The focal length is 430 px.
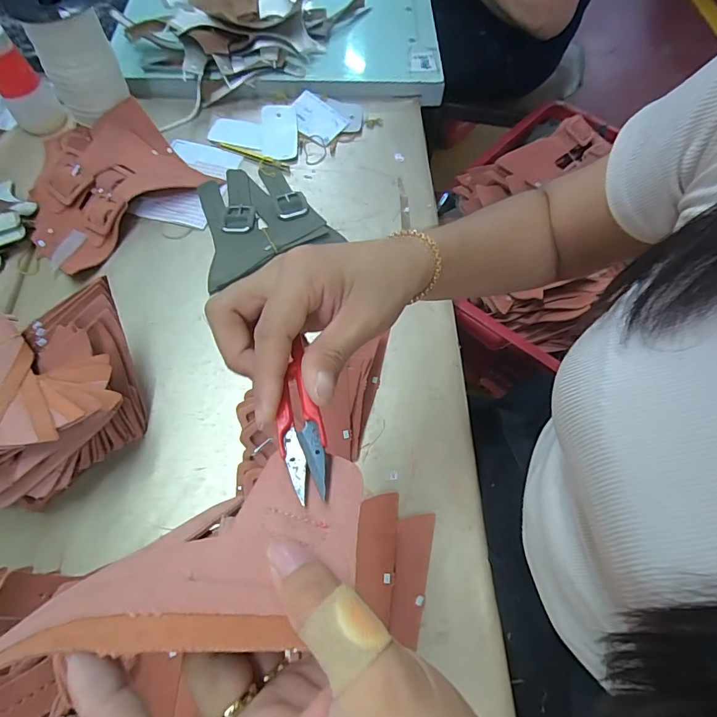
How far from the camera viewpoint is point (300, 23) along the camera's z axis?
66.8 cm

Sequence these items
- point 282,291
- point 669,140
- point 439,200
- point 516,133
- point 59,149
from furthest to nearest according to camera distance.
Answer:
point 516,133
point 439,200
point 59,149
point 669,140
point 282,291

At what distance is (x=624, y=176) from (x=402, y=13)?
708mm

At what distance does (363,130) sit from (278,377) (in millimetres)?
576

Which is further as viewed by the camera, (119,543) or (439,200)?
(439,200)

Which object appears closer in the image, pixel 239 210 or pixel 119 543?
pixel 119 543

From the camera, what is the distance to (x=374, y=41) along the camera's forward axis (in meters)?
0.707

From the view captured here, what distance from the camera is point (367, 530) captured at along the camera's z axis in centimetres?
40.1

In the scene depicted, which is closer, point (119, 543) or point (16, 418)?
point (16, 418)

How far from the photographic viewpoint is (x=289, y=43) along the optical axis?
2.221 feet

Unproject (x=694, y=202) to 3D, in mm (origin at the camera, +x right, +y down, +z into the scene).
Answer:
(171, -79, 221)

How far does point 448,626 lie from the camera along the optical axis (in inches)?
14.73

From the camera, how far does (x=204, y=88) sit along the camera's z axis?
65.6cm

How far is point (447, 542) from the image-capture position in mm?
403

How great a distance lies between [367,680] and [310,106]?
71.4 centimetres

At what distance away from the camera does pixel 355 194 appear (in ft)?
1.957

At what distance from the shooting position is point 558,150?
71.8cm

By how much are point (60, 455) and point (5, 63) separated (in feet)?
1.819

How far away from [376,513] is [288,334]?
265mm

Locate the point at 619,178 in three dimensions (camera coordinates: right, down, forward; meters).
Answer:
(0.163, -0.113, 0.271)

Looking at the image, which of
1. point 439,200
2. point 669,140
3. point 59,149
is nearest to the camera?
point 669,140

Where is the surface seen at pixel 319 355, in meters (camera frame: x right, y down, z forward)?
(-0.019, -0.002, 0.206)

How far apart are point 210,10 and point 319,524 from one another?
2.611 ft
